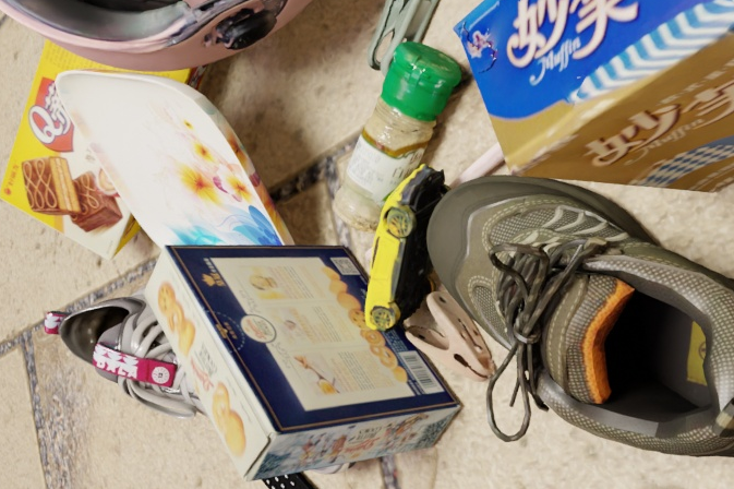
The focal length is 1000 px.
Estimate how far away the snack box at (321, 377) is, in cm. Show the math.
Endpoints: (147, 283), (460, 408)
Physical size: about 20.0 cm
Size in the image = sqrt((460 - 147)^2 + (408 - 283)^2) = 337 px
Depth = focal length * physical size / size in the image = 1000 * 20.0 / 337 = 59.3 cm
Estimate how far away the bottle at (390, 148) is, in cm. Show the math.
Endpoints: (435, 48), (349, 226)
Physical size: about 11.7 cm
Size in the image = sqrt((435 - 349)^2 + (226 - 48)^2) = 198 px
Depth = focal length * physical size / size in the image = 1000 * 11.7 / 198 = 59.1 cm
